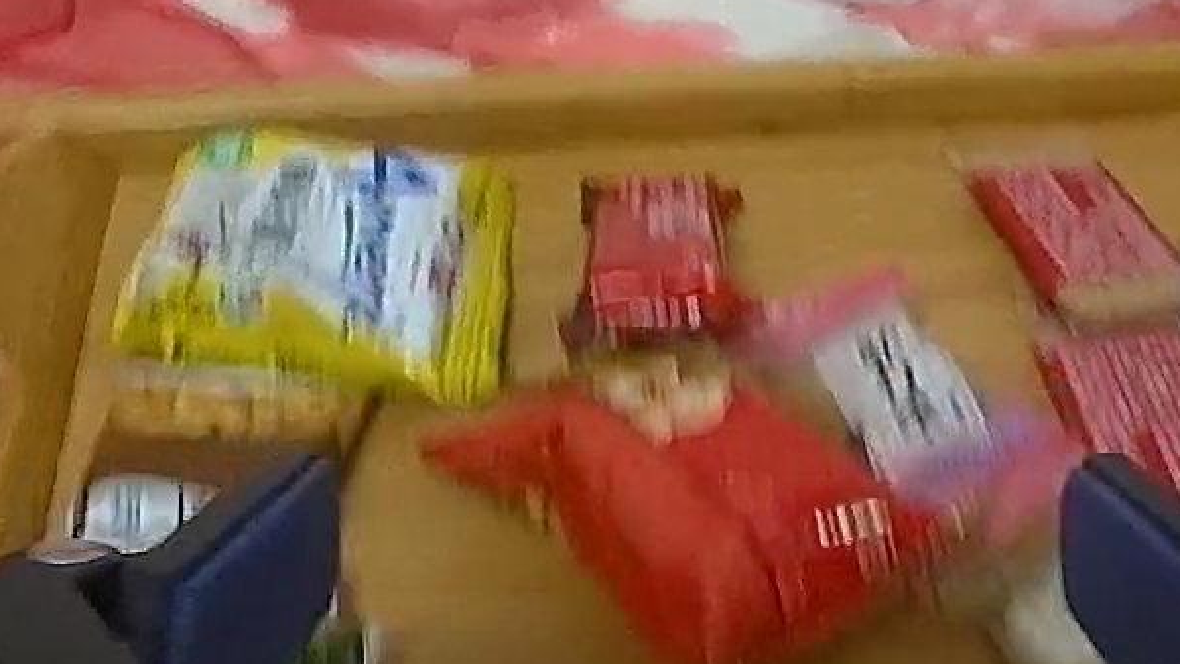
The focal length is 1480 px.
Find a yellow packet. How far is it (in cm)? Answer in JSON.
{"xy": [329, 259], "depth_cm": 29.9}
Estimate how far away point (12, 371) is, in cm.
27.6
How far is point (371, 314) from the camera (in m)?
0.288
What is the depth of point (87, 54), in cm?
40.1
